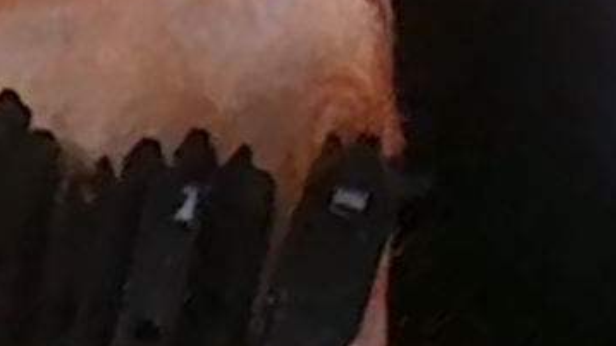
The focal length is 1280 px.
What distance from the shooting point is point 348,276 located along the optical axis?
29.8 cm

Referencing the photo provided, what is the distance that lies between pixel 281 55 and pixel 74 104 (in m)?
0.055

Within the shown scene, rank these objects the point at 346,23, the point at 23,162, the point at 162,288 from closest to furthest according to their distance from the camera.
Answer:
1. the point at 162,288
2. the point at 23,162
3. the point at 346,23

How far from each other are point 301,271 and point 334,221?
0.014 meters

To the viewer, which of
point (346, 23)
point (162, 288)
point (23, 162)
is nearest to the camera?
point (162, 288)

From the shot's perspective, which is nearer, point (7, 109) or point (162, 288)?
point (162, 288)

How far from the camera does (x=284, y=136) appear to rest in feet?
1.056

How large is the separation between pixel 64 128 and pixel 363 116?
0.076 meters

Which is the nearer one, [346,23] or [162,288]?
[162,288]

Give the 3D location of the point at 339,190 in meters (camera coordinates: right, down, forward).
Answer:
(0.007, 0.004, 0.304)

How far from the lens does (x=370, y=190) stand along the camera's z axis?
0.994 feet

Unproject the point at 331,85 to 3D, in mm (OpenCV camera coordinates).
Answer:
(6, -22, 329)

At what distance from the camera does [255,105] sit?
32.6cm

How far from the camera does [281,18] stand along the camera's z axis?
335 mm

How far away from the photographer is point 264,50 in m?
0.332

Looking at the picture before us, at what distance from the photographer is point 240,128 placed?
323 millimetres

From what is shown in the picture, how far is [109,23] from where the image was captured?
12.96 inches

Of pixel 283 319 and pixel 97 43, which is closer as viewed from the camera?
pixel 283 319

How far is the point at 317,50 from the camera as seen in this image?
332 millimetres

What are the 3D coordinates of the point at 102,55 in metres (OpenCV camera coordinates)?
(-0.053, -0.030, 0.327)

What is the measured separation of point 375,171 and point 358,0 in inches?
2.14

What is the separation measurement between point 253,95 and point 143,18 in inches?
1.40
